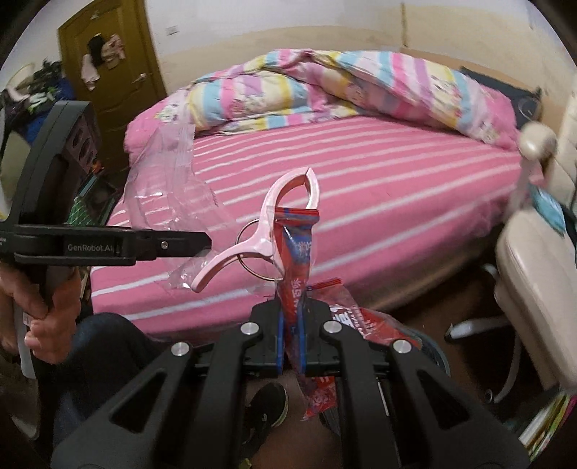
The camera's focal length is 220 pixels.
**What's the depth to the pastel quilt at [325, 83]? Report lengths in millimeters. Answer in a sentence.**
From where the picture was taken, the pastel quilt at [325, 83] is about 682 millimeters away.

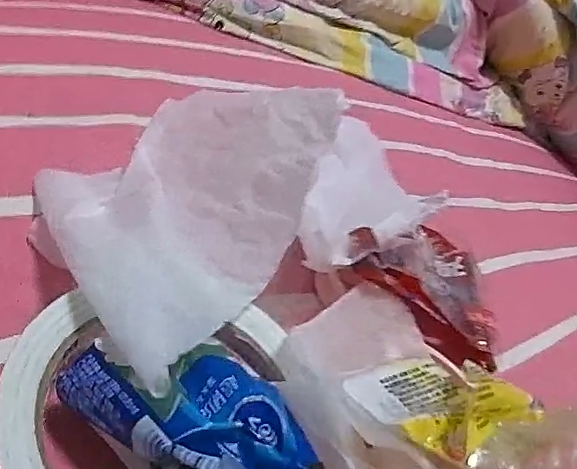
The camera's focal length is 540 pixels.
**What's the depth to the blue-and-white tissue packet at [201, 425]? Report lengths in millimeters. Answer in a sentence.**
From where the picture was taken, the blue-and-white tissue packet at [201, 425] is about 116 millimeters away.

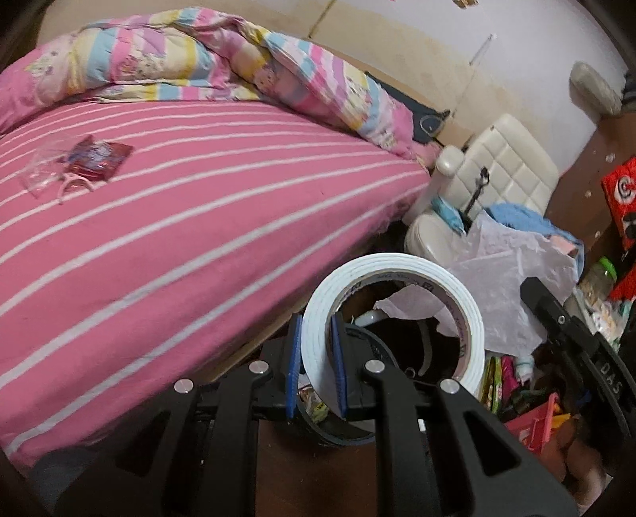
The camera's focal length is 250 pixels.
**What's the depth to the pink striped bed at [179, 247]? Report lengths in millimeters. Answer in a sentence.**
From where the picture was taken, the pink striped bed at [179, 247] is about 258 millimeters away.

